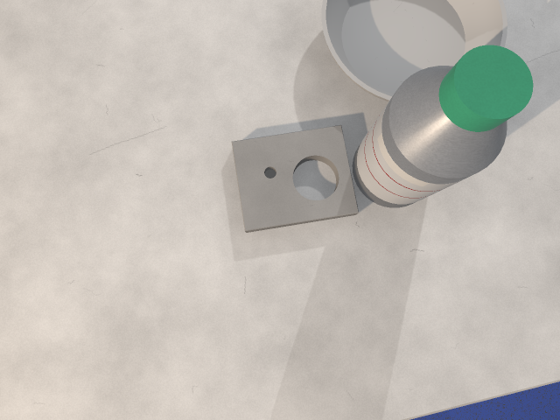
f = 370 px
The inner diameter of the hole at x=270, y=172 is 0.8 centimeters.
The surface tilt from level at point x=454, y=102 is 90°.
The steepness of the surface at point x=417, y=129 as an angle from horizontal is 58°.
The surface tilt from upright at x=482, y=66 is 90°.
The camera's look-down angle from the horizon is 81°.
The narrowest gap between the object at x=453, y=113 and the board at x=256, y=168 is 0.4 centimeters.
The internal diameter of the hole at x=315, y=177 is 3.1 centimeters.
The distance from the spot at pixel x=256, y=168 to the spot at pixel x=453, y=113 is 13.1 centimeters.
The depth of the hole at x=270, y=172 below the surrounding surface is 0.6 centimeters.
